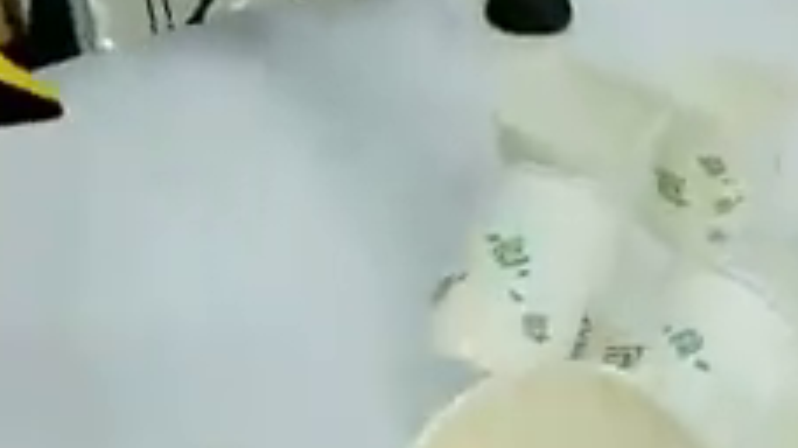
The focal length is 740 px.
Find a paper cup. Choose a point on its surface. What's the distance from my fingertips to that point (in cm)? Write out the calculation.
Where the fingertips would meet: pixel (431, 441), depth: about 12.8 cm
Paper cup: pixel (512, 309), depth: about 23.2 cm
Forward = object depth - fingertip depth = 23.2 - 12.8 = 10.4 cm
Right of the fingertips: about 3.5 cm
Down from the fingertips: about 0.0 cm
Total distance = sqrt(forward^2 + right^2 + down^2) = sqrt(10.4^2 + 3.5^2 + 0.0^2) = 11.0 cm
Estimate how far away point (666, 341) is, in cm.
20.8
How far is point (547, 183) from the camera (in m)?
0.265
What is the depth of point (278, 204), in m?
0.378
